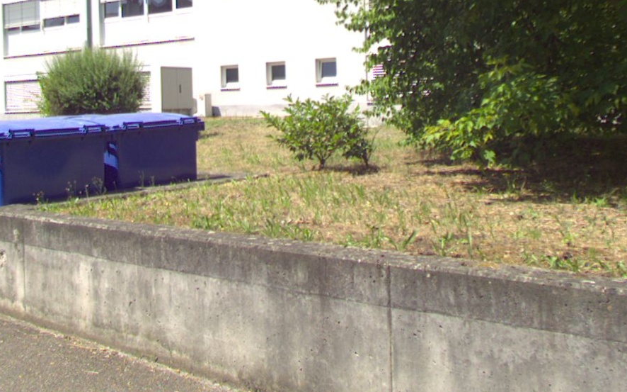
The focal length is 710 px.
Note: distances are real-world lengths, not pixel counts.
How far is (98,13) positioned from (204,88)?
5412 millimetres

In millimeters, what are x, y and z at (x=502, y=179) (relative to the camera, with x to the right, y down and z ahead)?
(1518, -146, 6084)

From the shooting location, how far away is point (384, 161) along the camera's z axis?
8405 mm

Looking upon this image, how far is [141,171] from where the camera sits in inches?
251

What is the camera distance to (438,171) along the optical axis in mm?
6798

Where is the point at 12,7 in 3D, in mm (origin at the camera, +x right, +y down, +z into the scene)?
(-11962, -7198, 26212)

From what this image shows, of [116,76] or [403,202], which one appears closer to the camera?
[403,202]

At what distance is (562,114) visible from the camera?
526 cm

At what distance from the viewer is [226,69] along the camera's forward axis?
883 inches

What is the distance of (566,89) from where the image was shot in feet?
18.5

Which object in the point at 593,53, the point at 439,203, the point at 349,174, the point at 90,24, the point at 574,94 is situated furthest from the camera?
the point at 90,24

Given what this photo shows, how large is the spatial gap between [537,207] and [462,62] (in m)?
2.81

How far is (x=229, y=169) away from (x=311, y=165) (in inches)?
42.8

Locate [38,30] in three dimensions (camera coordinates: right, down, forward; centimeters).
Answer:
(-1062, -615, 2572)

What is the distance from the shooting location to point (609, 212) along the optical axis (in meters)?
4.31

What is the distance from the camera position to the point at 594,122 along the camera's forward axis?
556 centimetres

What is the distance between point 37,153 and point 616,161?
17.3 ft

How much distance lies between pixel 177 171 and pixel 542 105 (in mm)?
3359

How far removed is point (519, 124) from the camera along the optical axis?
5.12 meters

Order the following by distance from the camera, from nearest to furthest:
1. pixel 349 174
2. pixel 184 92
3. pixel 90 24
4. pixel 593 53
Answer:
pixel 593 53 < pixel 349 174 < pixel 184 92 < pixel 90 24

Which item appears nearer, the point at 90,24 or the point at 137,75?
the point at 137,75

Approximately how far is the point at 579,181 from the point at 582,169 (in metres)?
0.73

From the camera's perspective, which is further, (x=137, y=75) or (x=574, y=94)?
(x=137, y=75)
